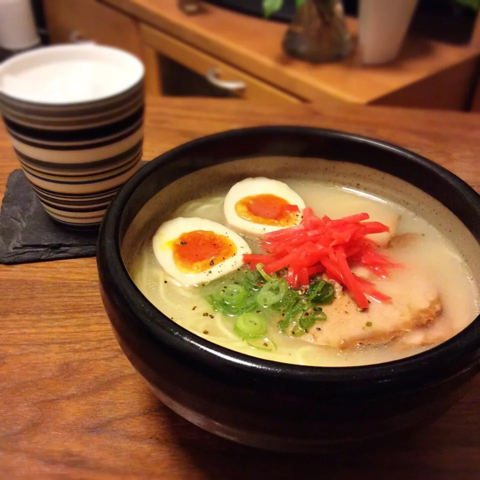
- For this image, determine the depth of the halved soft-boiled egg seen at 198,250.
- About 44.6 cm from the camera.
- Compute the depth of the sliced green onion seen at 250,326 in camera coordinates.
- 39.9 cm.
- Can you tell how far the egg yolk seen at 201,250 is from the camera?
- Roughly 44.7 cm.
- What distance is the chashu pork slice seen at 378,315 from the camera at?
- Its depth is about 41.9 cm.
